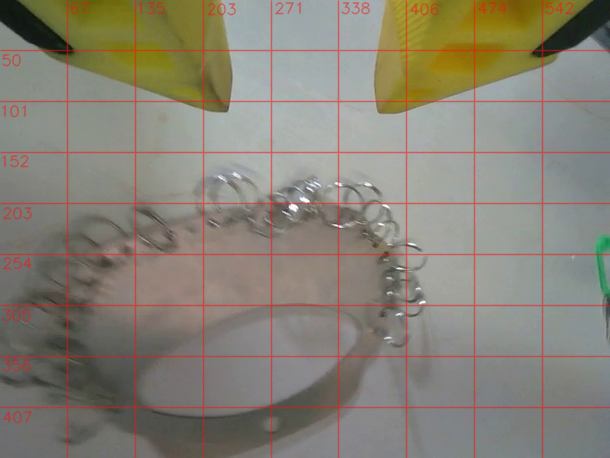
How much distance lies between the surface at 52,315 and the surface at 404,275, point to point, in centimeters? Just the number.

18

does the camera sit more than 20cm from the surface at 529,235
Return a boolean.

true

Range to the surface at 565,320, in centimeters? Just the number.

28

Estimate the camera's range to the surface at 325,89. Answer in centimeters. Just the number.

20

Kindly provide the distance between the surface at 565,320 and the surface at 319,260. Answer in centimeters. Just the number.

21

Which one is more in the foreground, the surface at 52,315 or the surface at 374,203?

surface at 52,315

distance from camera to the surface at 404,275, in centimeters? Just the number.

22

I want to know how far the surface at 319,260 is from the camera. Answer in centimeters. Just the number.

20

